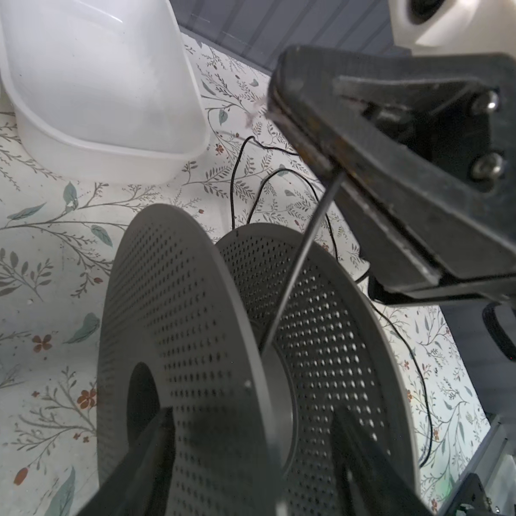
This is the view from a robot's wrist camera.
Input: How far must the end effector move forward until its tips are level with the white tub located at (x=96, y=70) in millimetres? Tell me briefly.
Output: Approx. 307 mm.
Input: For alignment with the white tub located at (x=96, y=70), what lateral step should the arm take in millimetres? Tell me briefly.
Output: Maybe 166 mm to the left.
